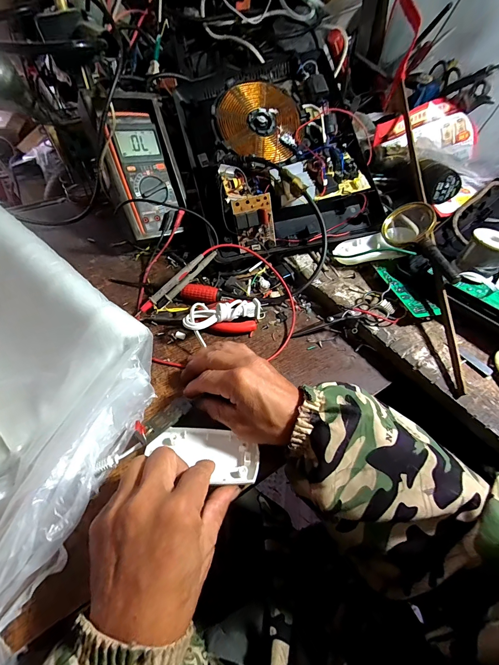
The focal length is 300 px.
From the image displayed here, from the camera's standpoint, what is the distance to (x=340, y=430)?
263 mm

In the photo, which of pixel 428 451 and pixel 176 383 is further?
pixel 176 383

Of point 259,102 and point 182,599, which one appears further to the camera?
point 259,102

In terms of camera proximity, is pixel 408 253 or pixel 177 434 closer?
pixel 177 434

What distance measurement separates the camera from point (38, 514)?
0.241 m

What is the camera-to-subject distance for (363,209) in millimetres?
470

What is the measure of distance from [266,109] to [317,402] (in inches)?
18.87

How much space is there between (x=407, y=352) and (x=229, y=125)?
43.5cm

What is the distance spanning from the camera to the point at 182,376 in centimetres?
34.7

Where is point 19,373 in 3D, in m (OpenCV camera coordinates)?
(-0.228, 0.041, 0.298)

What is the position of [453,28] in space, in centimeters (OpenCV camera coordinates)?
(40.8, -60.9, 59.9)

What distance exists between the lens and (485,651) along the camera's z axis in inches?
9.42

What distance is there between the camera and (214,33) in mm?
656

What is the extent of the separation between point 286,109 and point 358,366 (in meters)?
0.436

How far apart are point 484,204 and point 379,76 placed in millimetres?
355

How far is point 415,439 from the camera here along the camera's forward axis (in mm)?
291

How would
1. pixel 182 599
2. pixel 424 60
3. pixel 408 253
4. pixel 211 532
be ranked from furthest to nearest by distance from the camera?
1. pixel 424 60
2. pixel 408 253
3. pixel 211 532
4. pixel 182 599

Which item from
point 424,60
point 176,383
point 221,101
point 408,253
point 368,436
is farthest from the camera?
point 424,60

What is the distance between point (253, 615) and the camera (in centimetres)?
42.9

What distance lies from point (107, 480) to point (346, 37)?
84.3 cm

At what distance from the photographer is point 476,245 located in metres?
0.380

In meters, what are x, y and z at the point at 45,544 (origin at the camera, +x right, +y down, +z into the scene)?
(-0.161, 0.167, 0.236)

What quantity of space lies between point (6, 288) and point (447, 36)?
917 millimetres
